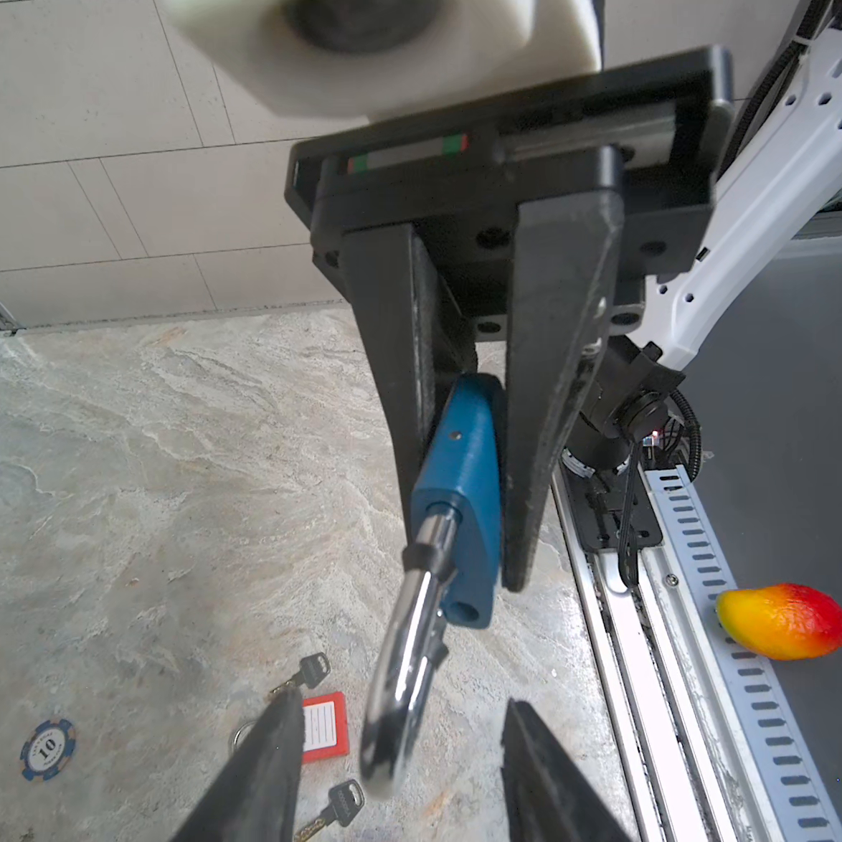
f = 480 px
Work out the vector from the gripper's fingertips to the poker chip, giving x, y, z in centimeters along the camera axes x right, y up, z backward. [-27.5, -17.6, -28.3]
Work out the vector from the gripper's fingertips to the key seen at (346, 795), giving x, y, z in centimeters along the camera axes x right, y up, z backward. [-3.8, -19.1, -25.5]
